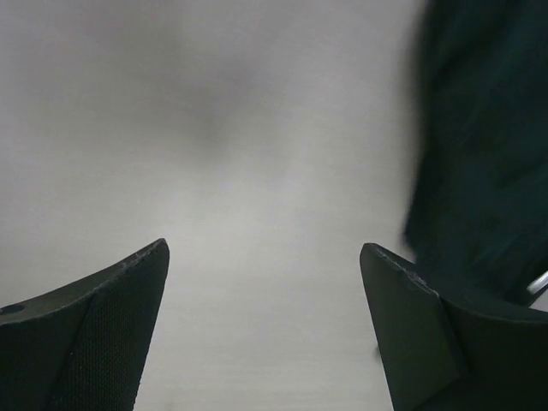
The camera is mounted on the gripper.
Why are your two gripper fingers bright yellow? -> They aren't yellow; both of your gripper fingers are black.
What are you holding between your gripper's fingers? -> Nothing, there is only empty space between the two fingers.
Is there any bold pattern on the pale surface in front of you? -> No, the pale surface looks plain, with only soft shading and faint blurry streaks.
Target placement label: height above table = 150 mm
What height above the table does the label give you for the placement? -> 150 mm
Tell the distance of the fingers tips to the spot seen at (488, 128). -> approximately 23.7 centimetres
